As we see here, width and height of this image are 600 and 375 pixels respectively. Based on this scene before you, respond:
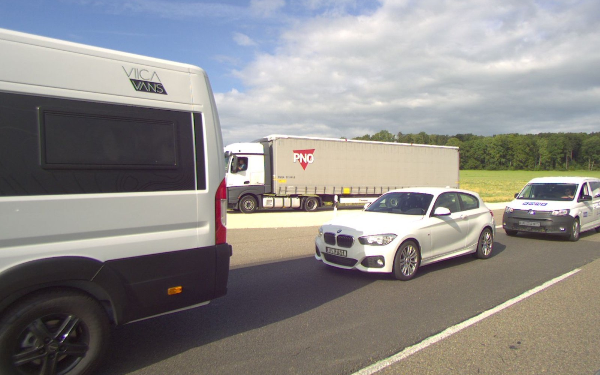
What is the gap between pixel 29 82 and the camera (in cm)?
259

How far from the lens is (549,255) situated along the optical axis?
24.7ft

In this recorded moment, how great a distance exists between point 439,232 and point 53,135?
5616mm

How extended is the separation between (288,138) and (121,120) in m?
17.5

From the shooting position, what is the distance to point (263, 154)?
65.0 ft

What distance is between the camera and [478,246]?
7161 millimetres

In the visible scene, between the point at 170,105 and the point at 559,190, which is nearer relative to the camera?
the point at 170,105

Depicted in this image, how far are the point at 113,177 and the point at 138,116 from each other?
19.9 inches

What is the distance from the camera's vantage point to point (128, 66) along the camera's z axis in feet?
9.86

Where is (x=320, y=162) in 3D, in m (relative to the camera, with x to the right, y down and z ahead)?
(1.20, -1.36, 21.15)

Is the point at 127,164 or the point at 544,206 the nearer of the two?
the point at 127,164

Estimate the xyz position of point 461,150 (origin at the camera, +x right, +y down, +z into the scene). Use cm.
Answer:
(1124, -246, 2543)

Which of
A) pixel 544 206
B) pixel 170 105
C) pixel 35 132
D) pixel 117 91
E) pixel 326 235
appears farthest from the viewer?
pixel 544 206

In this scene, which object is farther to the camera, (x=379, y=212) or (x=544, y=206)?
(x=544, y=206)

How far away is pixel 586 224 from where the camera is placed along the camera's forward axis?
1018cm

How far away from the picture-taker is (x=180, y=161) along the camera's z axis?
125 inches

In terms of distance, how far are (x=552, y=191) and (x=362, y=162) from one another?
11371mm

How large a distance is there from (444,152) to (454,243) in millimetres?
19756

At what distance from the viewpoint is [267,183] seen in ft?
65.4

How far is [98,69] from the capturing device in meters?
2.87

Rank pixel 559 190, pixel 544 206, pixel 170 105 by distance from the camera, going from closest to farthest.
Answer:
pixel 170 105, pixel 544 206, pixel 559 190

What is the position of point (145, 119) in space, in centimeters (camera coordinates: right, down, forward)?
(-124, -53, 305)

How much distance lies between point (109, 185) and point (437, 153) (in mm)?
24281
